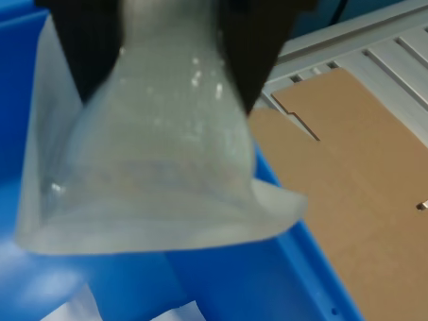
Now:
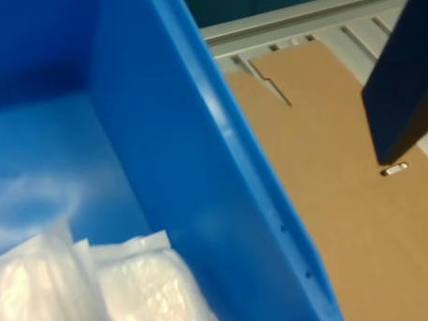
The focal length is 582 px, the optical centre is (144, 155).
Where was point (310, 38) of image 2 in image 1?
[332, 65]
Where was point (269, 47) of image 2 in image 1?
[291, 79]
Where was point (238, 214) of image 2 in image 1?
[283, 292]
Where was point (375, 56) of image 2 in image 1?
[401, 79]
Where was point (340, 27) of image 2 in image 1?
[363, 51]
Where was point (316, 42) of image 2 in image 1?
[340, 70]
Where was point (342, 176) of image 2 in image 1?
[378, 213]
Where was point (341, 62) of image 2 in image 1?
[366, 90]
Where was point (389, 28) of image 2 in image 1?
[413, 49]
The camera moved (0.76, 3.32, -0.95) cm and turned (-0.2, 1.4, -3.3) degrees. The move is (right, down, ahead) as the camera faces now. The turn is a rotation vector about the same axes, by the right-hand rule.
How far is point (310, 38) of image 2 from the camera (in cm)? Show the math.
Same point in image 1: (332, 65)
Lens distortion: small
Without the rotation = (332, 65) rotated by (0.2, -1.4, 3.3) degrees = (321, 74)
Shift in y = 74 − 38 = 36 px
Pixels from centre = 74 − 155 = -81 px
Depth = (focal length × move down − pixels from centre × move ahead) / shift = (582 × 3.32 − (-81) × (-0.95)) / 36 = (1932.24 − 76.95) / 36 = 1855.29 / 36 = 51.5 cm
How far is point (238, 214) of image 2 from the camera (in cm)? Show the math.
Same point in image 1: (283, 292)
Lens distortion: small
Without the rotation = (283, 292) rotated by (0.2, -1.4, 3.3) degrees = (260, 296)
Shift in y = 296 − 214 = 82 px
Pixels from centre = 296 − 155 = 141 px
Depth = (focal length × move down − pixels from centre × move ahead) / shift = (582 × 3.32 − 141 × (-0.95)) / 82 = (1932.24 − (-133.95)) / 82 = 2066.19 / 82 = 25.2 cm
